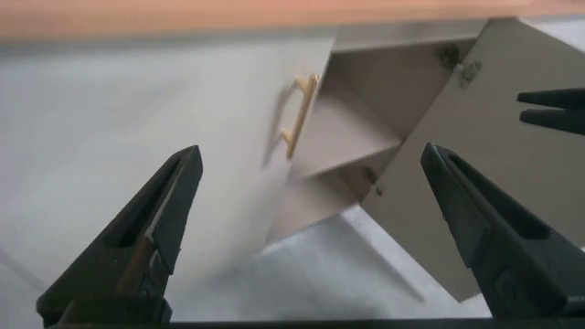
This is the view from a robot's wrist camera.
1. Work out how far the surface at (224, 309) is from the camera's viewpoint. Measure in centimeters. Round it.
The surface at (224, 309) sits about 79 centimeters away.
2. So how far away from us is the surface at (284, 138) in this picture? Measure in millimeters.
The surface at (284, 138) sits about 441 millimeters away.
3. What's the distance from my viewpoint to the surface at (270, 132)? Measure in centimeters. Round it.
That's 42 centimeters.
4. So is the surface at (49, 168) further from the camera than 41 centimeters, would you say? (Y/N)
N.
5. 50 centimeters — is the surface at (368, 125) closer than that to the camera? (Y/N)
N.
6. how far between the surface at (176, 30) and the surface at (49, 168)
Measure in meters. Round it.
Just about 0.18 meters.
